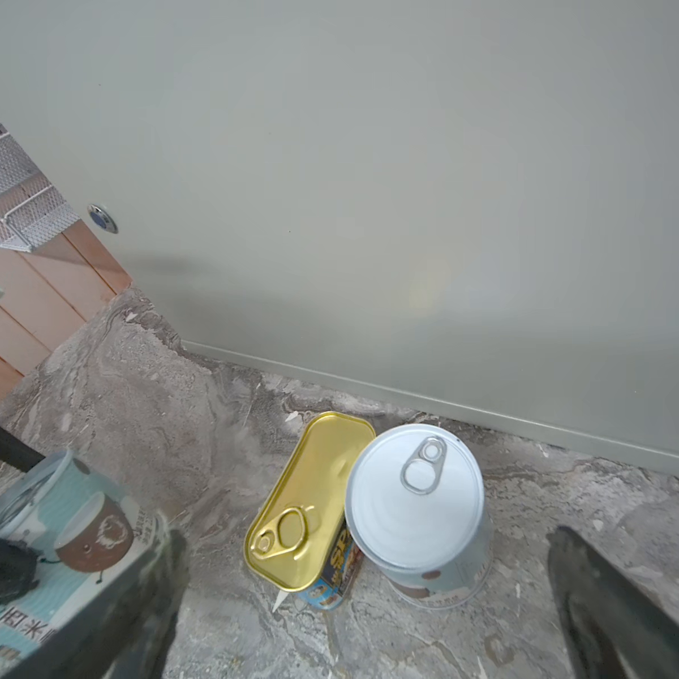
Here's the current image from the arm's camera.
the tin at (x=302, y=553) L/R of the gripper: left
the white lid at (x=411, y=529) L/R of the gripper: right
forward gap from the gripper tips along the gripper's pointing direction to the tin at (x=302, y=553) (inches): 3.0
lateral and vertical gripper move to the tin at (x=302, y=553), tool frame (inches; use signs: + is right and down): [-1.3, 4.3]
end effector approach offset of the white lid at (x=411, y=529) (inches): 2.6
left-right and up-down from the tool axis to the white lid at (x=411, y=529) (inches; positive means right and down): [1.0, 3.2]
